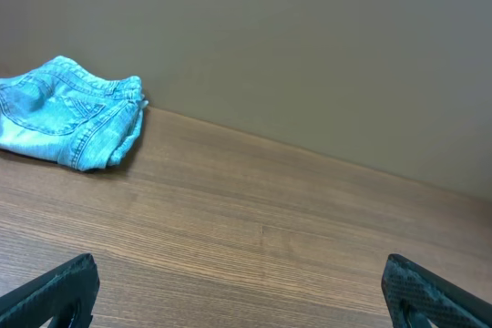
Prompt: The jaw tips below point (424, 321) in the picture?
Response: no

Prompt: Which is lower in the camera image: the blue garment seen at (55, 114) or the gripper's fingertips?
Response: the gripper's fingertips

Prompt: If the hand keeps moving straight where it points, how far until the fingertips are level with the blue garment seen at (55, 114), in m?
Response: 0.34 meters

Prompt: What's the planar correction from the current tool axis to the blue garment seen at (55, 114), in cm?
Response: left by 27 centimeters, down by 5 centimeters

